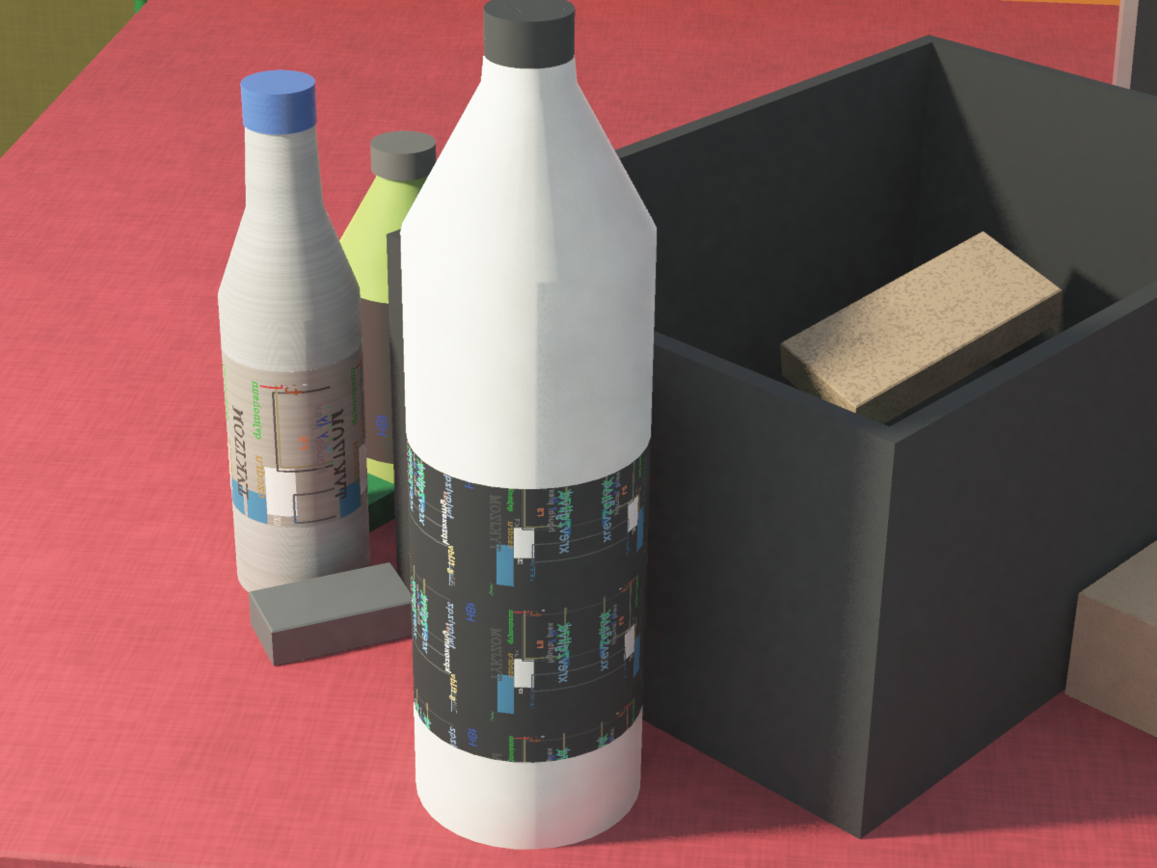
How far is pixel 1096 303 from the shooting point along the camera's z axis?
1.142 metres

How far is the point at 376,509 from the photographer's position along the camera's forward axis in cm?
104.4

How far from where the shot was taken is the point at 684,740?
0.901 metres

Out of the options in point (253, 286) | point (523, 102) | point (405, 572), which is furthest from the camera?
point (405, 572)

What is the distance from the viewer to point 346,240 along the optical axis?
1.042 metres

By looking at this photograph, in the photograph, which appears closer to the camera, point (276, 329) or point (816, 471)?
point (816, 471)

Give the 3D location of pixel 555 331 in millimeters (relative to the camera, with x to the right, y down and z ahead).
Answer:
(-7, -34, 740)

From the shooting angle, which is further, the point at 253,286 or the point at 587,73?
the point at 587,73

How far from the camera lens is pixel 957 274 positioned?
3.573 ft

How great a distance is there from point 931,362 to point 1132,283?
14.1 cm

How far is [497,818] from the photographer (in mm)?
835

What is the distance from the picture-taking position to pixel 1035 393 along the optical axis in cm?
83.0

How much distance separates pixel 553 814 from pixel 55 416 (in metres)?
0.432

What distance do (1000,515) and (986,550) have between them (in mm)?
14

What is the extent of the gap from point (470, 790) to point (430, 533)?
4.15 inches

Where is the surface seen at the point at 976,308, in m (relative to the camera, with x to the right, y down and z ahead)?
(0.190, -0.060, 1.071)

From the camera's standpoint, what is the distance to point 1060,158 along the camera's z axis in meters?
1.128

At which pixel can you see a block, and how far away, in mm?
[331, 613], 950 mm
